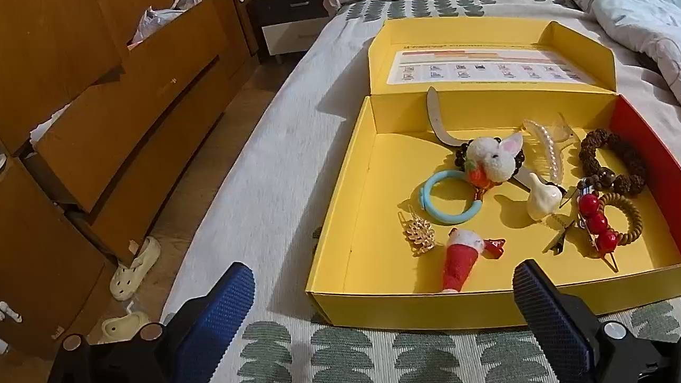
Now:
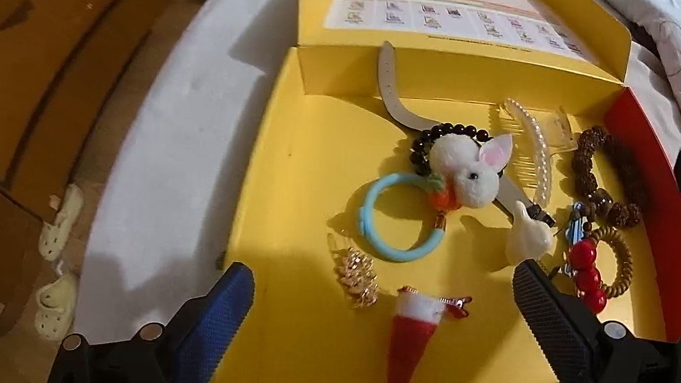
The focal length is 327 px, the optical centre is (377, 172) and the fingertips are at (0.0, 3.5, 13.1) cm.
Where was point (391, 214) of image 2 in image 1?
[444, 198]
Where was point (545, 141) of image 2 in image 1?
[553, 140]
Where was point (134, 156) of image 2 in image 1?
[240, 180]
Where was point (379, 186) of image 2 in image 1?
[433, 180]
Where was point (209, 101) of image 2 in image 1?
[303, 140]
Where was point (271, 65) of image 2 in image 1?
[350, 114]
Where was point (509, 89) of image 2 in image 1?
[524, 112]
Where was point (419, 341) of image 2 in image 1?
[466, 261]
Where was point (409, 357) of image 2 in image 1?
[459, 274]
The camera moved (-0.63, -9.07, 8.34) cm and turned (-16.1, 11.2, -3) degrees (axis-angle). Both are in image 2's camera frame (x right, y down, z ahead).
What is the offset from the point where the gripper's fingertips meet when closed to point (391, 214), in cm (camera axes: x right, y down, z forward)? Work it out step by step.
Same point in image 1: (444, 198)
Lens distortion: small
With the camera's turn undone = (444, 198) rotated by (16.1, -11.2, 3) degrees = (380, 107)
Disparity in y = 107 - 214 = -107 px
Pixels from centre = 107 - 172 = -65 px
Depth = (focal length * move down - pixels from centre * move ahead) / disparity = (327 * (-9.07) - (-65) * 8.34) / (-107) = (-2965.89 - (-542.1)) / (-107) = -2423.79 / (-107) = 22.7 cm
Right of the camera = (x - centre x) * depth / focal length = (391 - 377) * 22.7 / 327 = 1.0 cm
Down from the camera = (y - centre y) * depth / focal length = (214 - 172) * 22.7 / 327 = 2.9 cm
Offset = (right, down, depth) - fingertips = (1.0, 2.9, 22.7) - (0.0, 3.5, 13.1) = (1.0, -0.6, 9.6) cm
Is that point where the fingertips would close? no
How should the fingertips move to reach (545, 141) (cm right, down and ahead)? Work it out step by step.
Same point in image 1: (553, 140)
Lens distortion: significant, but it mostly cancels in the depth
With the camera's turn undone = (553, 140) rotated by (16.1, -11.2, 3) degrees = (489, 56)
Disparity in y = 56 - 141 = -85 px
Pixels from centre = 56 - 172 = -116 px
Depth = (focal length * move down - pixels from centre * move ahead) / disparity = (327 * (-9.07) - (-116) * 8.34) / (-85) = (-2965.89 - (-967.44)) / (-85) = -1998.45 / (-85) = 23.5 cm
Right of the camera ~ 13.4 cm
Down from the camera ~ -2.4 cm
Offset = (right, down, depth) - fingertips = (13.4, -2.4, 23.5) - (0.0, 3.5, 13.1) = (13.4, -5.9, 10.4) cm
Is that point where the fingertips would close? no
